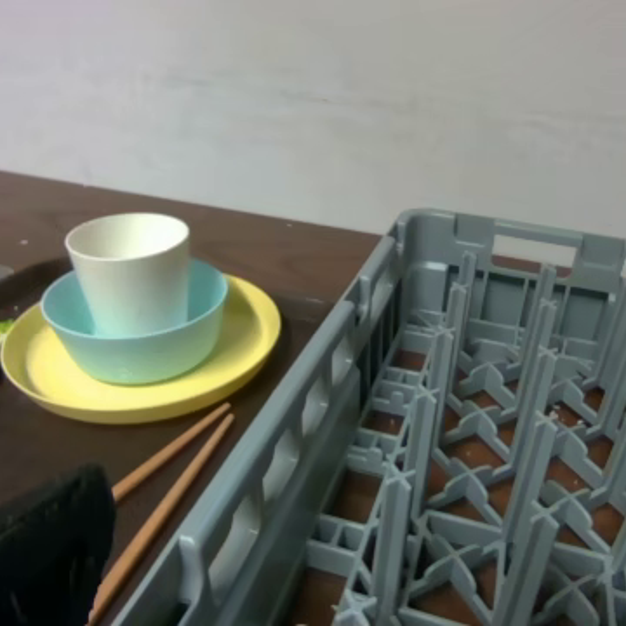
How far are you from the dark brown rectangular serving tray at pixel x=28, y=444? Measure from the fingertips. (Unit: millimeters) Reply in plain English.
Distance from the claw tips to the dark brown rectangular serving tray at pixel x=28, y=444 is estimated at 315 millimeters.
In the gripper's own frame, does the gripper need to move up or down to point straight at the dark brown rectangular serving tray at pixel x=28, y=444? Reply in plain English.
To aim directly at the dark brown rectangular serving tray at pixel x=28, y=444, the end effector must shift, in its own frame, down.
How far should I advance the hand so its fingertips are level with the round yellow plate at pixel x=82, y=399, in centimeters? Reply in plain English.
For the fingertips to be even with the round yellow plate at pixel x=82, y=399, the arm must advance 22.4 centimeters.
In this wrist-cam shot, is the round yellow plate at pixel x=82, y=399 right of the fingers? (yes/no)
No.
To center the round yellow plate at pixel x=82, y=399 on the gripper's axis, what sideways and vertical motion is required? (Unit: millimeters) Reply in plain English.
The sideways and vertical offset from the gripper's axis to the round yellow plate at pixel x=82, y=399 is 191 millimeters to the left and 125 millimeters down.
